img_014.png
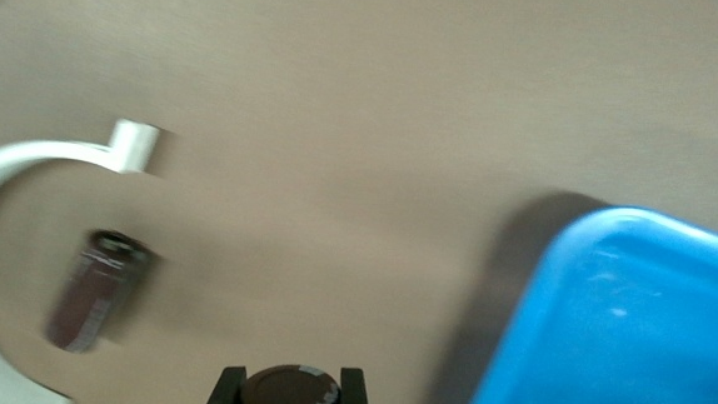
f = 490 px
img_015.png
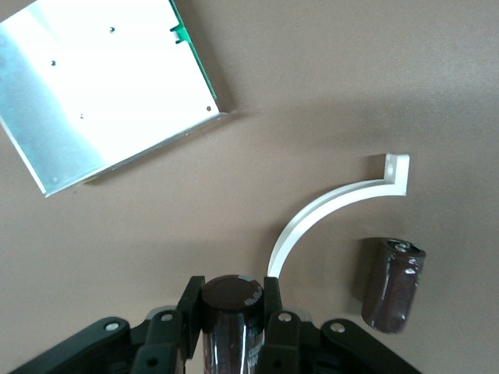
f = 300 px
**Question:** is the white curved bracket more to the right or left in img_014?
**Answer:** left

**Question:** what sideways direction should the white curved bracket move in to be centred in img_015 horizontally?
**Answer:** left

